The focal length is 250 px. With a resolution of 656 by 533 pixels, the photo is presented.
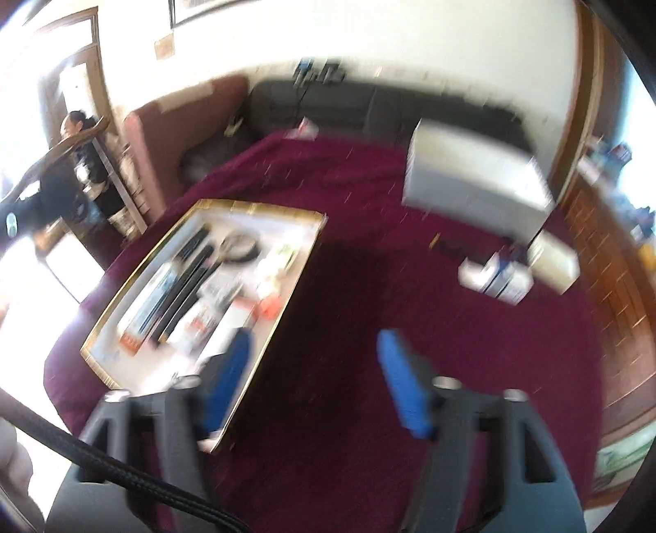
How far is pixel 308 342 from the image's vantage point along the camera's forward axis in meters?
0.277

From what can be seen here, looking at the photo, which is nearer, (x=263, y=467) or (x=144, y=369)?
(x=263, y=467)

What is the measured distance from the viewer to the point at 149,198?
48.01 inches

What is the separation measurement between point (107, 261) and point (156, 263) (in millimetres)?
461

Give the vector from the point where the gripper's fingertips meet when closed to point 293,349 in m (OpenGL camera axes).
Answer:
(-0.025, -0.051, -0.142)

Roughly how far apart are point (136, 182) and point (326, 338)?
148.7 cm

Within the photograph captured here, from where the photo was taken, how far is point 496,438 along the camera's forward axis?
50mm

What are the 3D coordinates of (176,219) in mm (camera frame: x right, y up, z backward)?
(-262, 96, -418)

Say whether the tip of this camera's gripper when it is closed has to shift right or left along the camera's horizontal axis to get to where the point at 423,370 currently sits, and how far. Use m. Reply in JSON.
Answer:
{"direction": "right", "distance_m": 0.038}

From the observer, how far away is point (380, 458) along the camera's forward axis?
0.187 metres

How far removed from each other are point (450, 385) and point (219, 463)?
23.6 cm

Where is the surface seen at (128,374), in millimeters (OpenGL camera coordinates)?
(-236, -132, -235)

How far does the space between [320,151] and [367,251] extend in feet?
1.187

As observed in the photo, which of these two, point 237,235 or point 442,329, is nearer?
point 442,329

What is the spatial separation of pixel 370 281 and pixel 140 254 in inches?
15.07

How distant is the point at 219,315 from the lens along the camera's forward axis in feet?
0.885

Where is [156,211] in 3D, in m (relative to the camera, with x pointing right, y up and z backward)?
(-0.969, 0.362, -1.292)

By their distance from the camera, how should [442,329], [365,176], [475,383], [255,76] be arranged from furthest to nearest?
[255,76] > [365,176] > [442,329] > [475,383]

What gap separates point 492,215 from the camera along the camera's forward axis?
38.1 centimetres

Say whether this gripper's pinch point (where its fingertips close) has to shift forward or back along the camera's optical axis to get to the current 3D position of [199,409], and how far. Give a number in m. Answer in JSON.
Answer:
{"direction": "back", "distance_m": 0.065}

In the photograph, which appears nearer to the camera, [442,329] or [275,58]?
[442,329]

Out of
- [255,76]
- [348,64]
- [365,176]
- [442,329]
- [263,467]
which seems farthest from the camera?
[255,76]

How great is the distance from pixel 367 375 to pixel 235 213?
1.017 ft

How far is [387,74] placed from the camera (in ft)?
3.808

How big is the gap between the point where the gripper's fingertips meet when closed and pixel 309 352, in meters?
0.150

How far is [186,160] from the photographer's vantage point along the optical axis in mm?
1198

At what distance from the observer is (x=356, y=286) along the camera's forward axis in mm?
324
